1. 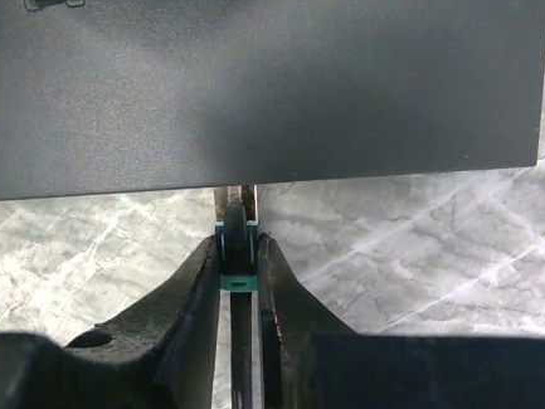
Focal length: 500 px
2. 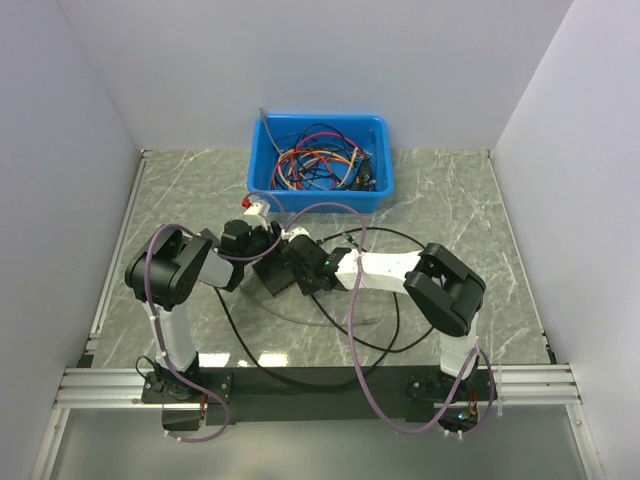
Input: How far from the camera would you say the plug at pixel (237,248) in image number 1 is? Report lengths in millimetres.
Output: 136 mm.
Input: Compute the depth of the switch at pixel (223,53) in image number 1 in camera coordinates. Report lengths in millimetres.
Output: 109 mm.
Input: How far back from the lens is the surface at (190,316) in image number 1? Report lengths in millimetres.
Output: 88 mm.
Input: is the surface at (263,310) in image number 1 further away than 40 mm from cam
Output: Yes.
